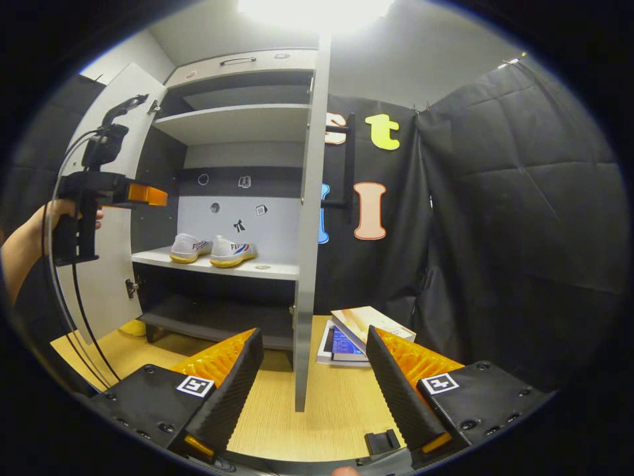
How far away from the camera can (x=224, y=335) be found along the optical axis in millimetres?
427

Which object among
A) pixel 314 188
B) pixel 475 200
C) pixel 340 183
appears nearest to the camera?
pixel 314 188

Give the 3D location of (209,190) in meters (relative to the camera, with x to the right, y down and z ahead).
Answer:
(-0.374, -0.190, 0.657)

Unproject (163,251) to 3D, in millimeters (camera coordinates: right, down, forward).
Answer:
(-460, 43, 511)

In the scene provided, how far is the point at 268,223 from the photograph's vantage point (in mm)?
693

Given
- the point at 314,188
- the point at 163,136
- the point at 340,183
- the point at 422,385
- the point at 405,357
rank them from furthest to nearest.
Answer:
the point at 340,183 → the point at 163,136 → the point at 314,188 → the point at 405,357 → the point at 422,385

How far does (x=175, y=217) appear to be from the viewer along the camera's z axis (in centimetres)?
63.6

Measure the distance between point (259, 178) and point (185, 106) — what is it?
0.44 metres

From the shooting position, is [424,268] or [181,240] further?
[424,268]

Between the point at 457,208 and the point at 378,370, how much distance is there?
2.915 ft

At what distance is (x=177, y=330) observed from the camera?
398 millimetres

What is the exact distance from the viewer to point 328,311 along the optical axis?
3.074 ft

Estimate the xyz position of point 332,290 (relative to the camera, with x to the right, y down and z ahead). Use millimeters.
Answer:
(71, 269, 929)

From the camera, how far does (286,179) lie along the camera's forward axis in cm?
68.2

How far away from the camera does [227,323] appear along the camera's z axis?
1.601 feet

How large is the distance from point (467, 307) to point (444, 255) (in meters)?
0.30

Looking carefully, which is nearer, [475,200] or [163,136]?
[163,136]

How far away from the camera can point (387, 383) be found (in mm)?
82

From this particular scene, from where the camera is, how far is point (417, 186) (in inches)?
37.94

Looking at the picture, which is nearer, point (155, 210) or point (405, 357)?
point (405, 357)

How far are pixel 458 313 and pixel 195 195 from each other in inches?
46.38

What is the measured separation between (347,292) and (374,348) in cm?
85.3

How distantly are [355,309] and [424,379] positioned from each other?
0.72 m
